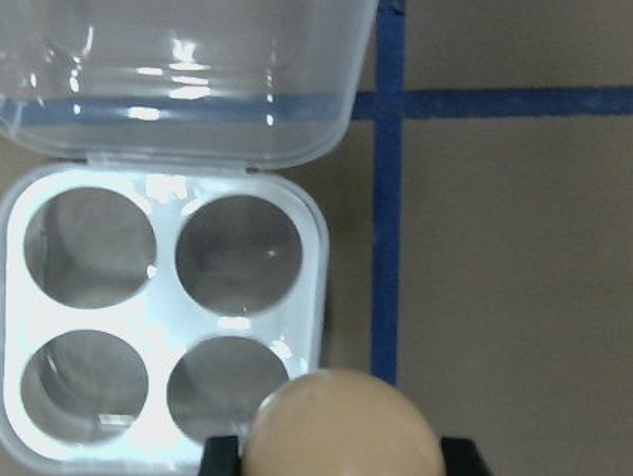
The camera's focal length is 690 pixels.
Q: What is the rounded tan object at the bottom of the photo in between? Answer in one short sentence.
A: It is in between the two dark gripper fingers.
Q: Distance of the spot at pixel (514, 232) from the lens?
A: Approximately 25.5 cm.
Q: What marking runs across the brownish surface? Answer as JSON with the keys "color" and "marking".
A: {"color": "blue", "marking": "crossing straight lines"}
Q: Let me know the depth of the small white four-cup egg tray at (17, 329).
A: Approximately 21.4 cm.
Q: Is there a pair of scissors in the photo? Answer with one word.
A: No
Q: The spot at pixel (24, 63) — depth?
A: Approximately 23.2 cm.
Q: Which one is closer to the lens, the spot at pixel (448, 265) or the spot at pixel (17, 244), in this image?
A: The spot at pixel (17, 244).
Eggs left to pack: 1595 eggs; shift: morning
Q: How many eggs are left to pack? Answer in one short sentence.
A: There are 1595 eggs left to pack.
